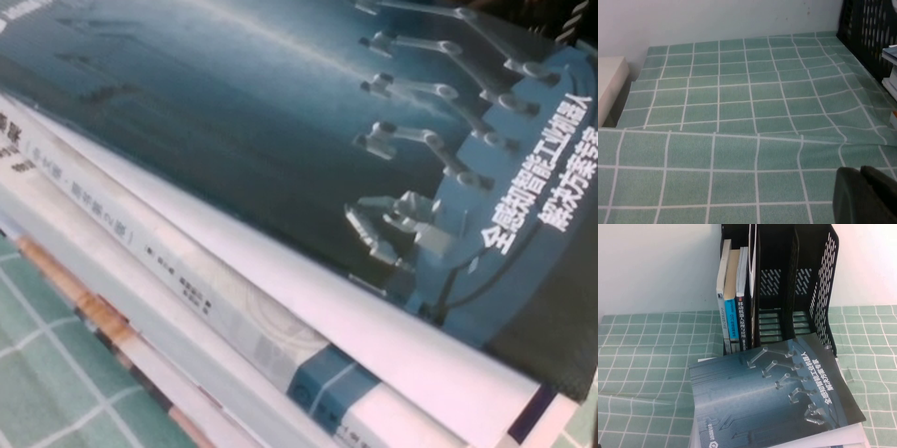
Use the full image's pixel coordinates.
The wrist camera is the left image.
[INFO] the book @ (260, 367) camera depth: 25.4 centimeters
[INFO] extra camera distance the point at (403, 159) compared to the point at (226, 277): 4.8 centimeters
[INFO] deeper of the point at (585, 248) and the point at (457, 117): the point at (457, 117)
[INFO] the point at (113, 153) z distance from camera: 29.5 centimeters
